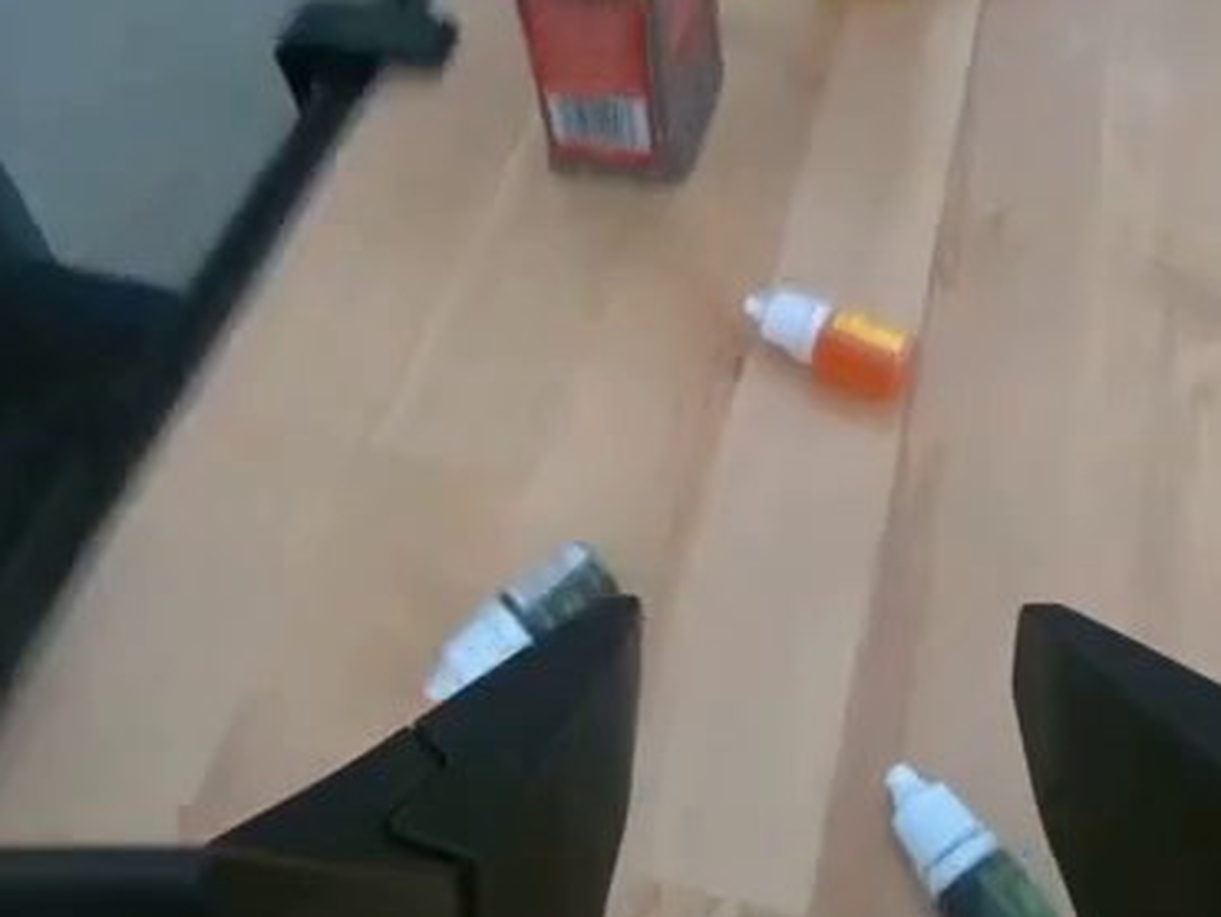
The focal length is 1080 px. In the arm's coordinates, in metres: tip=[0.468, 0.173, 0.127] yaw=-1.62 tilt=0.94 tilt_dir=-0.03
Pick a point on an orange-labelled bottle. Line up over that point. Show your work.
Orange-labelled bottle: at (843, 344)
Going straight down, the gripper lands at: (819, 901)
Gap right in the picture ~ 0.010 m
Gap up in the picture ~ 0.135 m
Picture right, in the arm's axes = (cos(yaw), sin(yaw)) = (cos(-1.62), sin(-1.62)) = (-0.049, -0.999)
Picture up, in the arm's axes = (-sin(yaw), cos(yaw)) = (0.999, -0.049)
Move = gap right * picture right + gap up * picture up = 0.010 * (-0.049, -0.999) + 0.135 * (0.999, -0.049) = (0.134, -0.017) m
Goal = tip + move = (0.468, 0.173) + (0.134, -0.017) = (0.602, 0.156) m
Length of the move = sqrt(0.134**2 + (-0.017)**2) = 0.135 m
Lined up already (within 0.02 m)? 0.135 >= 0.02, so no
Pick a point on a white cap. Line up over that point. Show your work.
White cap: at (945, 839)
Going straight down, the gripper lands at: (819, 901)
Gap right in the picture ~ 0.026 m
Gap up in the picture ~ 0.009 m
Picture right, in the arm's axes = (cos(yaw), sin(yaw)) = (cos(-1.62), sin(-1.62)) = (-0.049, -0.999)
Picture up, in the arm's axes = (-sin(yaw), cos(yaw)) = (0.999, -0.049)
Move = gap right * picture right + gap up * picture up = 0.026 * (-0.049, -0.999) + 0.009 * (0.999, -0.049) = (0.008, -0.026) m
Goal = tip + move = (0.468, 0.173) + (0.008, -0.026) = (0.476, 0.147) m
Length of the move = sqrt(0.008**2 + (-0.026)**2) = 0.027 m
Lined up already (within 0.02 m)? 0.027 >= 0.02, so no
